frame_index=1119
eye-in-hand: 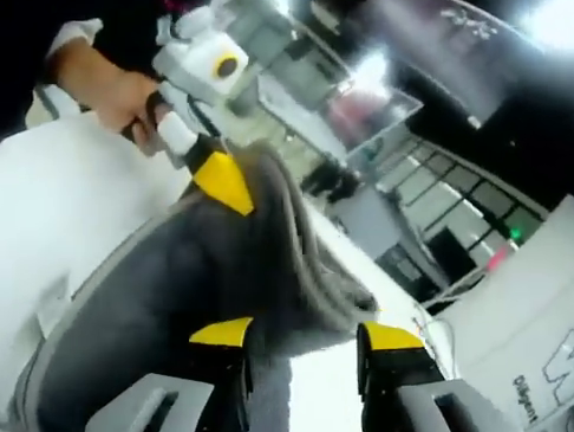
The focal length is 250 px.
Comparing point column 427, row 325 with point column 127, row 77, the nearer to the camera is point column 127, row 77.
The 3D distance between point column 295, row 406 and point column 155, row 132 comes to 30.4 cm.
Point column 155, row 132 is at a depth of 20.8 cm.
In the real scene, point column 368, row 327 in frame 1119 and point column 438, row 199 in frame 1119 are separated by 462.0 cm, point to point.
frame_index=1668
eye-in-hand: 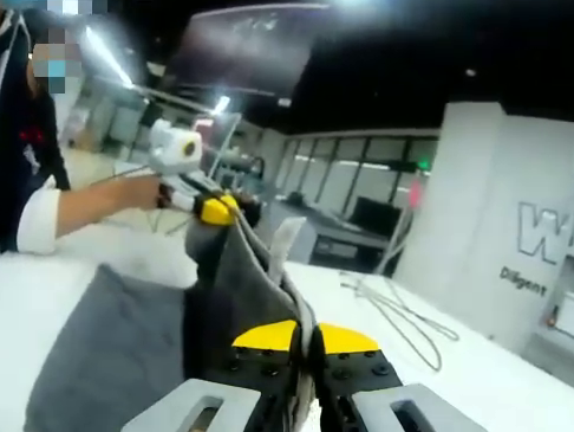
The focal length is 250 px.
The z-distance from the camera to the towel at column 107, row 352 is 20.2 cm.
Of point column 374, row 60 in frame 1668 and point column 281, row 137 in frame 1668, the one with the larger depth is point column 281, row 137 in frame 1668.
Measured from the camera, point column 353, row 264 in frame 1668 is 257.8 cm away.
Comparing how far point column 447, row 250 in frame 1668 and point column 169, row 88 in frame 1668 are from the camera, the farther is point column 447, row 250 in frame 1668.
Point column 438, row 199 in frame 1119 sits 387.1 cm from the camera.
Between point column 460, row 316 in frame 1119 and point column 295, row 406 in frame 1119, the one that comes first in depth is point column 295, row 406 in frame 1119.
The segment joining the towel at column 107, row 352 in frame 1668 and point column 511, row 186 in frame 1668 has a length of 286.1 cm.
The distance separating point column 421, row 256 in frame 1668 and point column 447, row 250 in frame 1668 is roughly 32.3 cm.
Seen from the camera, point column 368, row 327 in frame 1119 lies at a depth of 10.0 cm.
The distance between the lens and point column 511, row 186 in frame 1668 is 170.5 cm.
